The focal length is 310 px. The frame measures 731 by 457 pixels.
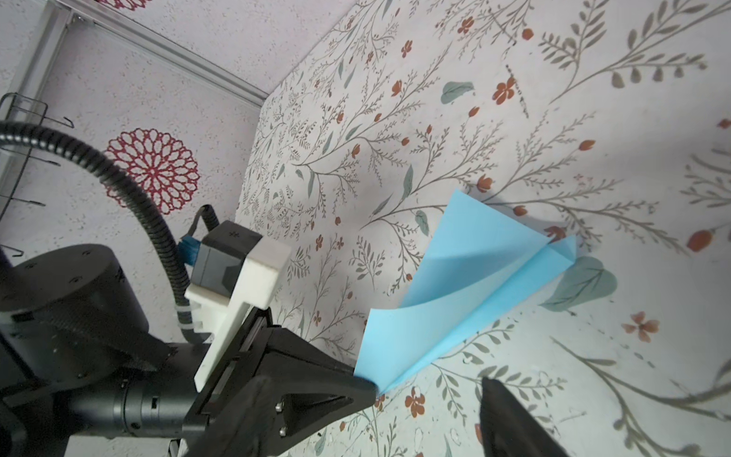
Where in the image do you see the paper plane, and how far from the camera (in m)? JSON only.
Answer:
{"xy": [477, 286], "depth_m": 0.180}

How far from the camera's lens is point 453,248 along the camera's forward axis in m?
0.202

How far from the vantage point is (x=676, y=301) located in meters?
0.117

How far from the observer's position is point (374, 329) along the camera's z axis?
20.5 cm

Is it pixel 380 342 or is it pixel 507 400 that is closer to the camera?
pixel 507 400

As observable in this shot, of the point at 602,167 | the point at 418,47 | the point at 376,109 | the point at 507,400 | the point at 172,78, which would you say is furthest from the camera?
the point at 172,78

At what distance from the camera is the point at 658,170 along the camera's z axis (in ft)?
0.424

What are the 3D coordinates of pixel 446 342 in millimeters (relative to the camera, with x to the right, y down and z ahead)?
(51, 66, 194)

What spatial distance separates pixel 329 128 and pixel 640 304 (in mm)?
357

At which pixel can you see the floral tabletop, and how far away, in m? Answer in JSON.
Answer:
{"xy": [561, 70], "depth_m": 0.174}

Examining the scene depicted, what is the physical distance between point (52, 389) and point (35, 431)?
0.041 meters

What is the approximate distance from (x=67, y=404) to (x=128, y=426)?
39mm

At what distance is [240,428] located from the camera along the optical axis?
0.076 metres

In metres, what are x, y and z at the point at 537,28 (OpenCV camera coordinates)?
(0.111, -0.120, 0.192)

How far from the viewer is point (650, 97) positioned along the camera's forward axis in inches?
5.40

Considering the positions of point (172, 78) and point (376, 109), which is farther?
point (172, 78)

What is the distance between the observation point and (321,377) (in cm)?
20.6

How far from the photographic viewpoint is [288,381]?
0.647ft

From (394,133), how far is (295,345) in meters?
0.191
